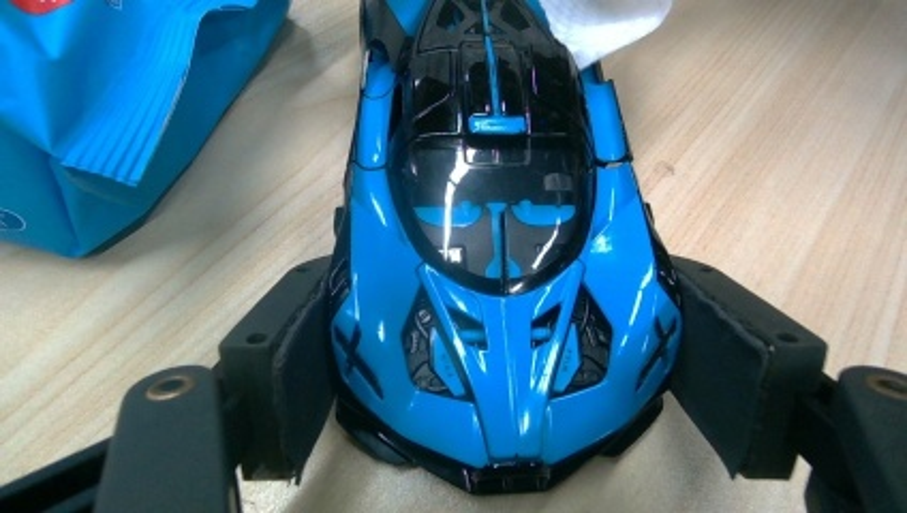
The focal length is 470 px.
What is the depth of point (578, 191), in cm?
9.8
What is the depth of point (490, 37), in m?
0.107
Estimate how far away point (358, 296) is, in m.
0.084
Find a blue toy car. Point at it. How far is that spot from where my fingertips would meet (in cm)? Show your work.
Where the fingertips would meet: pixel (493, 287), depth ~ 11.4 cm
Blue toy car: pixel (505, 296), depth ~ 8.8 cm
Ahead = object depth - fingertip depth = 8.8 - 11.4 = -2.6 cm
Right of the fingertips ~ 0.0 cm
Down from the fingertips ~ 0.0 cm
Distance = sqrt(ahead**2 + right**2 + down**2) = sqrt((-2.6)**2 + 0.0**2 + 0.0**2) = 2.6 cm
